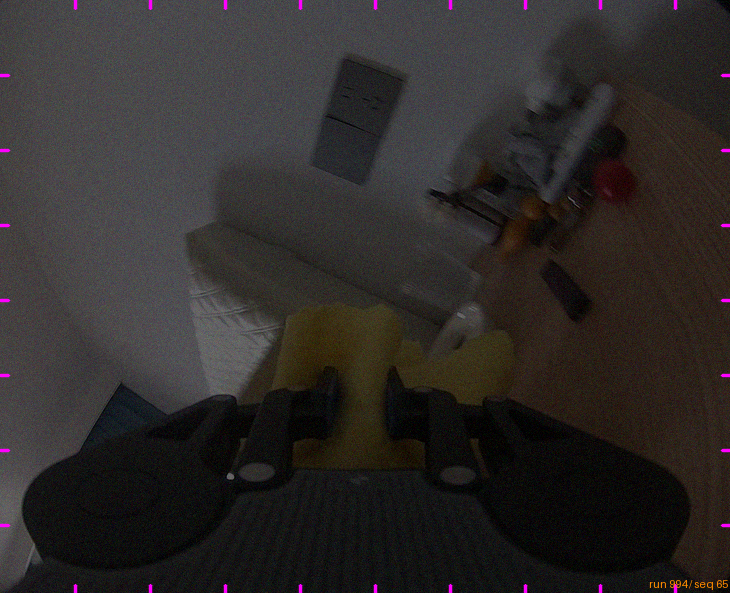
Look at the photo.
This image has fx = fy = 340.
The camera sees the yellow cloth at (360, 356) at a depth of 0.122 m.
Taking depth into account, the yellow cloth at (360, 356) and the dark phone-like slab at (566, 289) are 0.176 m apart.
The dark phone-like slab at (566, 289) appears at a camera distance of 0.214 m.
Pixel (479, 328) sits 0.314 m from the camera.
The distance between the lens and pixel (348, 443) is 0.096 m.
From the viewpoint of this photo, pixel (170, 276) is 0.798 m away.
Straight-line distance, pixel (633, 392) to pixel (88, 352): 2.166 m.
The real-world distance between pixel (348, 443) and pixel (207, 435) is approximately 0.045 m.
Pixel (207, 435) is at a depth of 0.066 m.
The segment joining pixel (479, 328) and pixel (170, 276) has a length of 0.785 m.
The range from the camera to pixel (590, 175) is 0.224 m.
